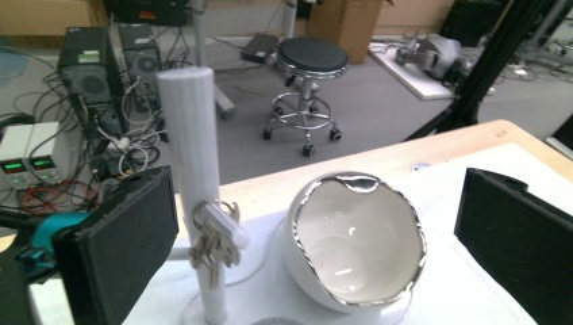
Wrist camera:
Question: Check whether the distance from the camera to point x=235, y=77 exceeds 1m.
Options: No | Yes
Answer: Yes

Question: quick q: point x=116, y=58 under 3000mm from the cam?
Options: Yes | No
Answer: Yes

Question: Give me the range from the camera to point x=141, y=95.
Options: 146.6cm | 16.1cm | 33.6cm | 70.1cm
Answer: 146.6cm

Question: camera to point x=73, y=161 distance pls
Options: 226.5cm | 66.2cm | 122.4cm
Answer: 122.4cm

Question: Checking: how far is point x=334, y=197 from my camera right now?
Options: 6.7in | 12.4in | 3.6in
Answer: 12.4in

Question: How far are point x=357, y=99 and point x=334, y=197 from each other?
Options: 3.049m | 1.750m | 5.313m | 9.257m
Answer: 1.750m

